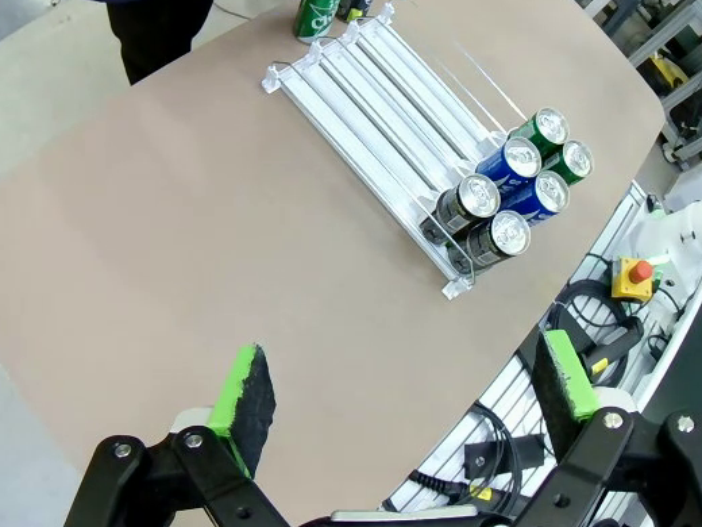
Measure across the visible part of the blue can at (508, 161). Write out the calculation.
Physical size ≈ 5.0 cm
Edge pixels: (499, 150), (527, 183)
Size in pixels = sqrt((527 - 499)^2 + (183 - 150)^2) = 43 px
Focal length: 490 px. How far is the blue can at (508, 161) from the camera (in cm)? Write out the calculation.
Distance = focal length * physical size / size in pixels = 490 * 5.0 / 43 = 57.0 cm
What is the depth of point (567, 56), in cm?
85.5
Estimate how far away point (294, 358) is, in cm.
53.8
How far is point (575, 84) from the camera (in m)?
0.83
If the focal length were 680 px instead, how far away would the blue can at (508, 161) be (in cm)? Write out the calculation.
Distance = focal length * physical size / size in pixels = 680 * 5.0 / 43 = 79.1 cm
